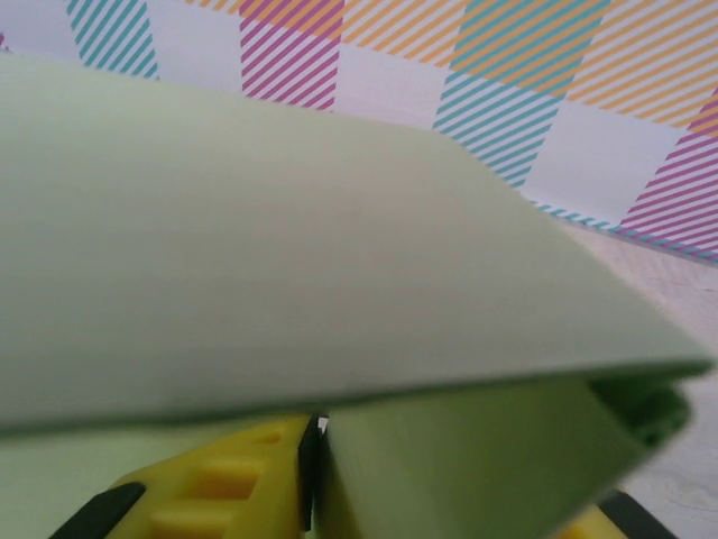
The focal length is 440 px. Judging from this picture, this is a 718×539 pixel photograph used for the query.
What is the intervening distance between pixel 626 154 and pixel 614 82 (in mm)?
58

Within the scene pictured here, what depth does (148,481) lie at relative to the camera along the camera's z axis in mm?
64

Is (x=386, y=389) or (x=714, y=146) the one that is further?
(x=714, y=146)

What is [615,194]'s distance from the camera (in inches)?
14.08

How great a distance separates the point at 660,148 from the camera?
1.067 feet

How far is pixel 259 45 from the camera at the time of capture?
0.364m

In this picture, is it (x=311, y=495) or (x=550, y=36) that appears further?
(x=550, y=36)

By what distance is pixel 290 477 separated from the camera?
0.216ft

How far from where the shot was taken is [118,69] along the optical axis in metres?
0.419

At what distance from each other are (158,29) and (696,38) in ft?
1.335

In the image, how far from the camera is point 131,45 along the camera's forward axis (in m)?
0.400

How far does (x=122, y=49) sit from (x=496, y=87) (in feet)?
1.106

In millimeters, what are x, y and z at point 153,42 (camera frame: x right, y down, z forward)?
(-180, -205, 391)

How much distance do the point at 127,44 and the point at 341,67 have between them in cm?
20.7

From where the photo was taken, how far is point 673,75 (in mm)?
294

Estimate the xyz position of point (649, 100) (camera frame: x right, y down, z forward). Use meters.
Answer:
(0.208, -0.120, 0.307)

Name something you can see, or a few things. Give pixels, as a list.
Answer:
- paper box (282,225)

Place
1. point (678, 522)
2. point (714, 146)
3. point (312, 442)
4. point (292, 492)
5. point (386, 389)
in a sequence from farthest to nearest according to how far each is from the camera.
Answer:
1. point (714, 146)
2. point (678, 522)
3. point (312, 442)
4. point (292, 492)
5. point (386, 389)
